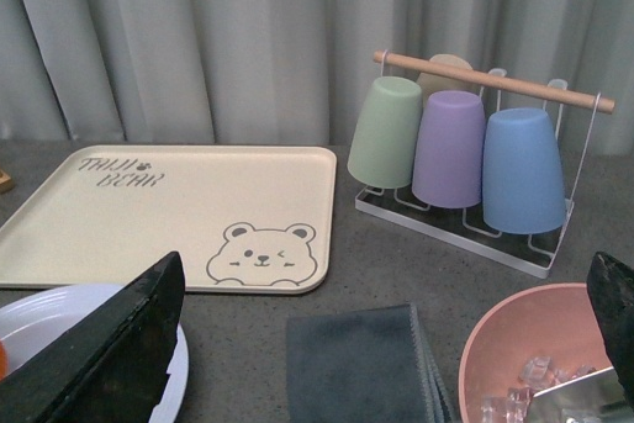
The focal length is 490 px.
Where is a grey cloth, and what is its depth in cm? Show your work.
Pixel: (364, 381)
Edge pixels: (288, 386), (438, 372)
Apparent size = √((438 - 288)² + (386 - 372)²) = 151 px
Real size ≈ 12.1 cm
Depth = focal length · real size / apparent size = 490 · 12.1 / 151 = 39.3 cm
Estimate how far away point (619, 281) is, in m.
0.090
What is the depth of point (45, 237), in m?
0.565
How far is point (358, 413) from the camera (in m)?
0.367
